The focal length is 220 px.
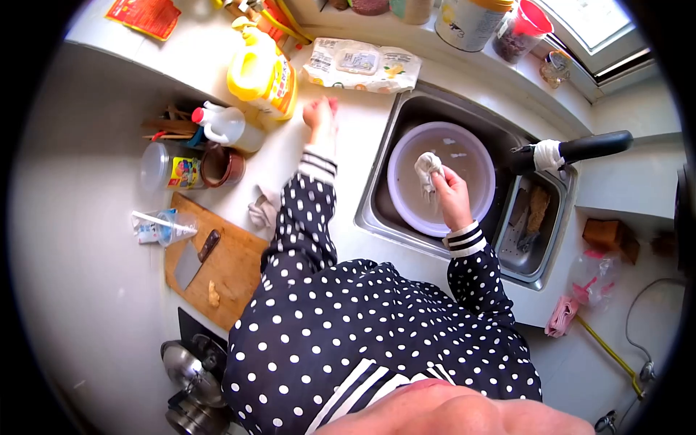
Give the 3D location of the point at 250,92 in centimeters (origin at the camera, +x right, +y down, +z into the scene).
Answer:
(-18.0, -22.7, 31.3)

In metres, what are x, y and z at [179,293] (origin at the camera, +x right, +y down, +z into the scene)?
(-0.608, 0.251, 0.578)

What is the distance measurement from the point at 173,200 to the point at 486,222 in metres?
0.971

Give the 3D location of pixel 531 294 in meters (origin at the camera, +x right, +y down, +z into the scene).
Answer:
(0.535, 0.217, 0.480)

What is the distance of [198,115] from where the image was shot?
291mm

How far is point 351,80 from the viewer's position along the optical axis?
418mm

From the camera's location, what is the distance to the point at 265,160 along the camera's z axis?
0.511 metres

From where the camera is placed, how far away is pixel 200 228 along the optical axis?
1.733 ft

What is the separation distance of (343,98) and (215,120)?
0.281 metres

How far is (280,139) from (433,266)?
492 mm

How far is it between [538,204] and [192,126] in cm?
102.6

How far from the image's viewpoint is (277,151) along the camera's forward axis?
51.1 centimetres

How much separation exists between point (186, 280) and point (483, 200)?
97.1 cm

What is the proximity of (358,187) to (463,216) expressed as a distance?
24.4 centimetres

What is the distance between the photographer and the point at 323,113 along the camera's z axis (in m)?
0.391

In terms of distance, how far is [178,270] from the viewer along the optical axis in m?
0.555

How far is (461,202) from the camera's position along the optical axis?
0.342 meters

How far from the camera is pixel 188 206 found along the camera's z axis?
52.0cm
